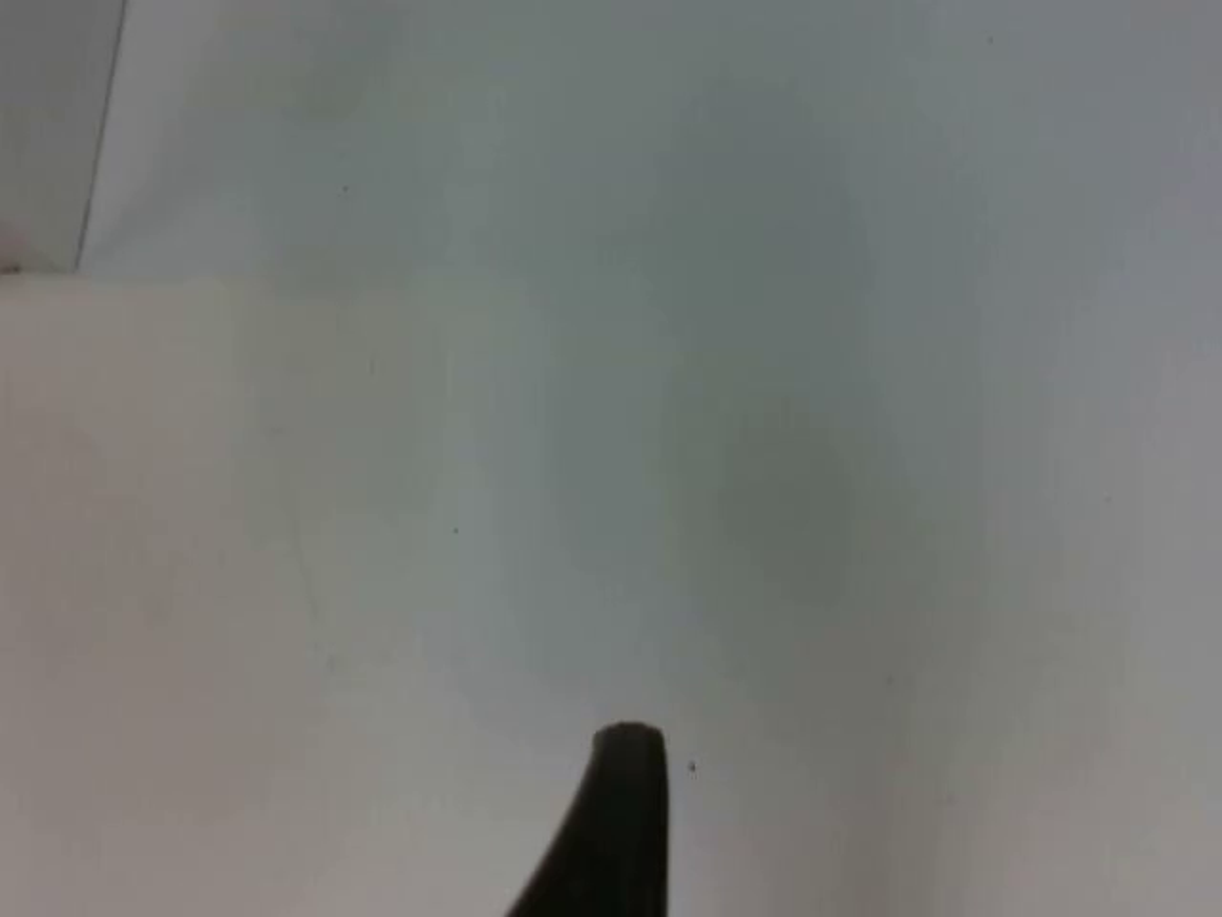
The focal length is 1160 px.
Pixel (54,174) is 31 millimeters above the tabletop.
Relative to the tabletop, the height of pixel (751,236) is 0 millimeters.
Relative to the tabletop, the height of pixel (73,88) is 29 millimeters.
